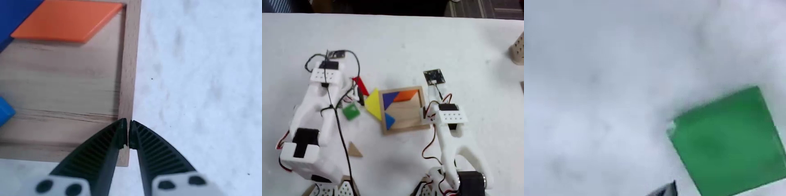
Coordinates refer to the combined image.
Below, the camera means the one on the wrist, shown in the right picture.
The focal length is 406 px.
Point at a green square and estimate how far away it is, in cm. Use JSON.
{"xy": [729, 144], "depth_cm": 14.0}
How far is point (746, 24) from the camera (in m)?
0.129
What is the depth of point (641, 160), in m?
0.154
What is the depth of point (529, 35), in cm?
13.3
